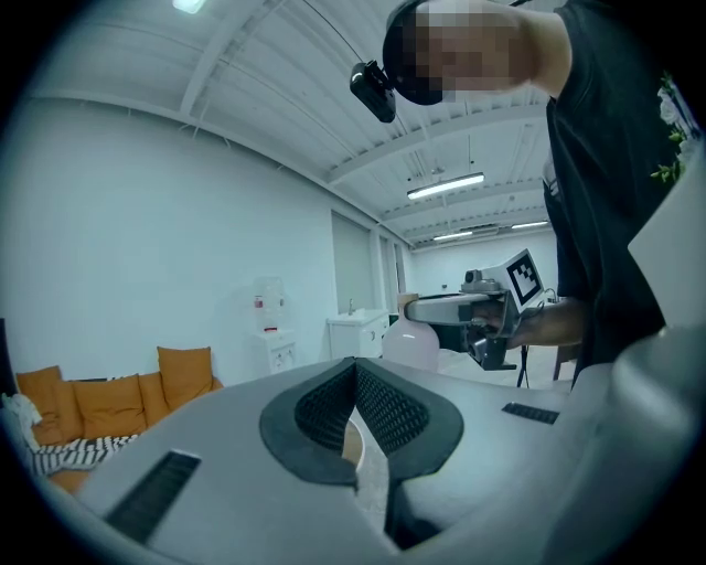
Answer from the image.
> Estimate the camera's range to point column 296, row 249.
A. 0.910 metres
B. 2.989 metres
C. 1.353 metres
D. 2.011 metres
D. 2.011 metres
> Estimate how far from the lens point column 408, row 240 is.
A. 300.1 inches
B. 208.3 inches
B. 208.3 inches
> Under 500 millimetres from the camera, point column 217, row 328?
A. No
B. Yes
A. No
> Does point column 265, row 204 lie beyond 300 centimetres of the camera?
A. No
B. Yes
A. No
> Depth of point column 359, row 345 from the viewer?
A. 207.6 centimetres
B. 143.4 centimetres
A. 207.6 centimetres
